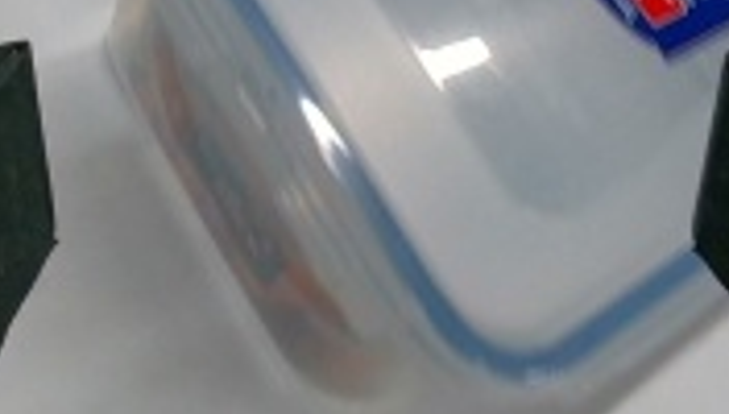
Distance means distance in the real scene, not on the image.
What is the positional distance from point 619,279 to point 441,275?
0.033 metres

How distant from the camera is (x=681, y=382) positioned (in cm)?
23.7

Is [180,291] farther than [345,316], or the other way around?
[180,291]

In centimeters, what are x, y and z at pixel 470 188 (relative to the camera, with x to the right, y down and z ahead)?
(1.7, -0.3, 15.1)

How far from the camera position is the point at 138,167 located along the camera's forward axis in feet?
0.659

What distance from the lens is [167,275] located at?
7.63 inches

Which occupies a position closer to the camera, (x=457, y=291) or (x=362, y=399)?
(x=457, y=291)

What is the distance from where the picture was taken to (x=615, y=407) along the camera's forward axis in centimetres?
22.5

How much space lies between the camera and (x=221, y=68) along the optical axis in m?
0.155

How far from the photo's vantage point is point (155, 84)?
192 millimetres

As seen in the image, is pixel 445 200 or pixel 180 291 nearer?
pixel 445 200

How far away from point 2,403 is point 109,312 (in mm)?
27

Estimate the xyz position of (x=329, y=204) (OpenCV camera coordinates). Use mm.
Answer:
(-6, -1, 147)

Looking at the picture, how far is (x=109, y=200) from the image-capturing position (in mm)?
195

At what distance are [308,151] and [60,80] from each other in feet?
0.274

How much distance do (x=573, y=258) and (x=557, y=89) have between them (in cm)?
3.3

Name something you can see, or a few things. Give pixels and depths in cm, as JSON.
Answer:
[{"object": "box", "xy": [515, 43], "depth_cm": 16.6}]

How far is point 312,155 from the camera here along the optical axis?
14.6 centimetres
